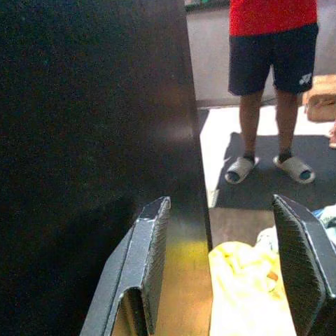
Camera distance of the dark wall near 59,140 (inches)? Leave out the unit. 3.6
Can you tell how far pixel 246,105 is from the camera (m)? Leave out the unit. 1.152
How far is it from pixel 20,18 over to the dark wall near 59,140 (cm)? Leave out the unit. 3.5
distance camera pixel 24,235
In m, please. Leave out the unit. 0.081
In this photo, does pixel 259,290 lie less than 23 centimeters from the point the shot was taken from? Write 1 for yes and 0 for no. 0
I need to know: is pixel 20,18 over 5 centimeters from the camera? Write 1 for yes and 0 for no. 1
